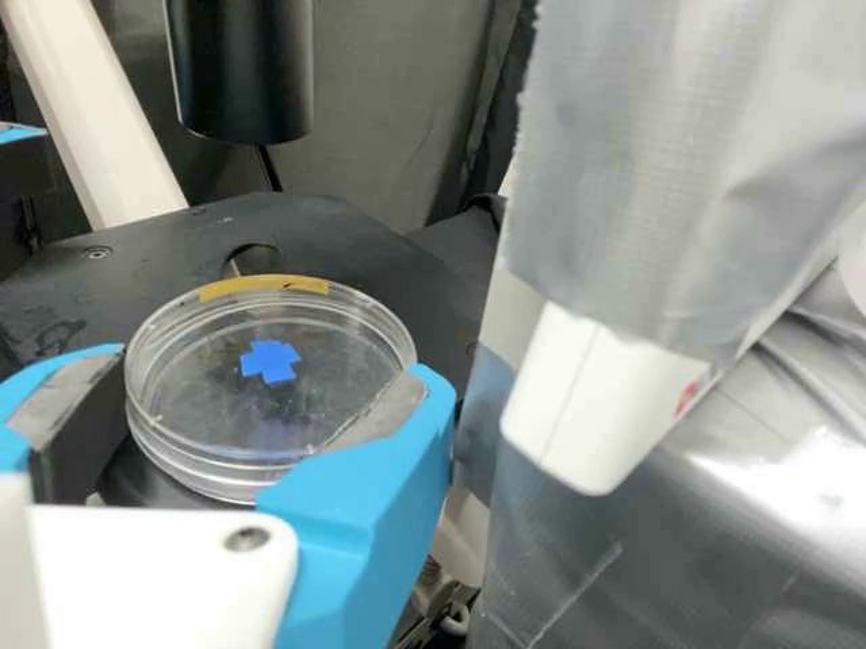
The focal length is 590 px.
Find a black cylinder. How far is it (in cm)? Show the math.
Position in the image: (241, 53)
Edge pixels: (173, 72), (311, 72)
Size in the image = 311 - 173 = 138 px
Physical size ~ 4.4 cm
Distance from the camera = focal length * physical size / size in the image = 590 * 4.4 / 138 = 18.8 cm
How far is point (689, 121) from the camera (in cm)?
7.2
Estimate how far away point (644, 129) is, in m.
0.075
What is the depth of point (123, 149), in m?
0.320
